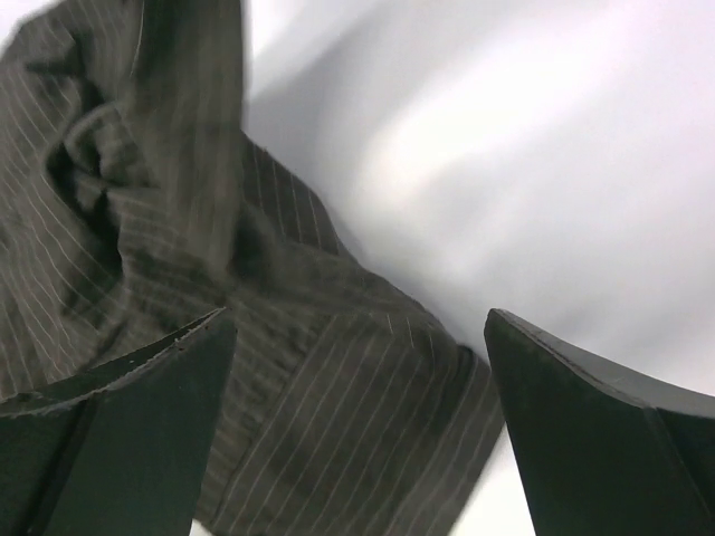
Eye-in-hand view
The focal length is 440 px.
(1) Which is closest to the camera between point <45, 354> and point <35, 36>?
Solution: The closer one is point <45, 354>.
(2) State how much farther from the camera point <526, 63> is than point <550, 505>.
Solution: About 20.5 cm further away.
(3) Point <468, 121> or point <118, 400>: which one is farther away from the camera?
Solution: I think point <468, 121>.
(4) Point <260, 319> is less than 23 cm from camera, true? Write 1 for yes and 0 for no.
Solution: 0
